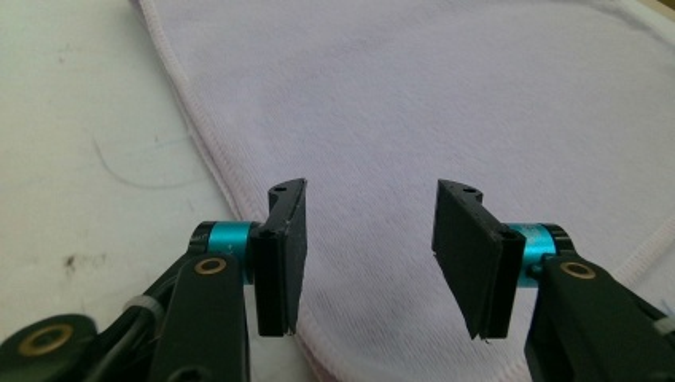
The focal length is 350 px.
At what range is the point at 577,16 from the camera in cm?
30.1

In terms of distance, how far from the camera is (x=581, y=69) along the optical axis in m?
0.248

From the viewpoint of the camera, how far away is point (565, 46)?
0.264 metres

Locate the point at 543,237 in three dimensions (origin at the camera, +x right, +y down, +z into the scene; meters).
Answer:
(0.046, 0.011, 0.077)

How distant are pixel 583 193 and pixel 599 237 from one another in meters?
0.026

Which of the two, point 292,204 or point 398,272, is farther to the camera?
point 398,272

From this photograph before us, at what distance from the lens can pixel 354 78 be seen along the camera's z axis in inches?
7.69

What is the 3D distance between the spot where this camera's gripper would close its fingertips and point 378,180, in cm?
4.6

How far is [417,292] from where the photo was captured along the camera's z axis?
129 millimetres

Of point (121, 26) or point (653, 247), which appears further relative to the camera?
point (121, 26)

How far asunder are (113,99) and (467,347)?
181mm

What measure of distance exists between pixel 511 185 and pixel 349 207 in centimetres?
8.5

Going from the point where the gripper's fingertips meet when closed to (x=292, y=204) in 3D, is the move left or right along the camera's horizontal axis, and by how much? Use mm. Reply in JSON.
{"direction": "left", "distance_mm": 22}

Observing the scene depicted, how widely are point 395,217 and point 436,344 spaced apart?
0.051m

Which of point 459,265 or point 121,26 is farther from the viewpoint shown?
point 121,26

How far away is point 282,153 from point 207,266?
3.64 inches

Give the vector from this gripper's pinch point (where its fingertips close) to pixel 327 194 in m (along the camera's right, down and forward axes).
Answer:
(-0.015, -0.004, 0.034)

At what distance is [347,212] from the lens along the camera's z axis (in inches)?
5.65

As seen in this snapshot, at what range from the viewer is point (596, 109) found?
22.1cm

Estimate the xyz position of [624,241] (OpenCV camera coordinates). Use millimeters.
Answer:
(136, 24, 161)

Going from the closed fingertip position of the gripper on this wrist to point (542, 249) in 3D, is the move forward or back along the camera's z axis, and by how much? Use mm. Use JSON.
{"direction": "back", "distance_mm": 37}

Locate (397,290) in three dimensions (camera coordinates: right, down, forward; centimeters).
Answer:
(2.3, 3.7, 12.8)

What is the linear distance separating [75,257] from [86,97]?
8.0cm

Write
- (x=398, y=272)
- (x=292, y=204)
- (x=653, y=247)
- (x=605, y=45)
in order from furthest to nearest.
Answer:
(x=605, y=45), (x=653, y=247), (x=398, y=272), (x=292, y=204)

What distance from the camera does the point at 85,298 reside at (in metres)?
0.109

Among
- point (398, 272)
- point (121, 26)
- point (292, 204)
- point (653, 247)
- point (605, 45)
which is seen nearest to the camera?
point (292, 204)

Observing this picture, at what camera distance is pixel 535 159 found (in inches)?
7.19
